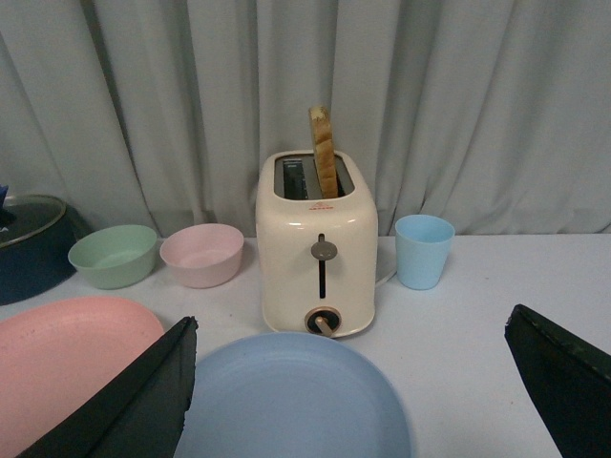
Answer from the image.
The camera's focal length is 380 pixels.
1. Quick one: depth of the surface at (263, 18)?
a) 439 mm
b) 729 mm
a
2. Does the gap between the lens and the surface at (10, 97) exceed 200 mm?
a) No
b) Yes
b
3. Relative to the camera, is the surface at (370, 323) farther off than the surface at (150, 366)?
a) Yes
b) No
a
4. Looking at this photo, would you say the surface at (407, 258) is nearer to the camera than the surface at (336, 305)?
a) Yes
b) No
b
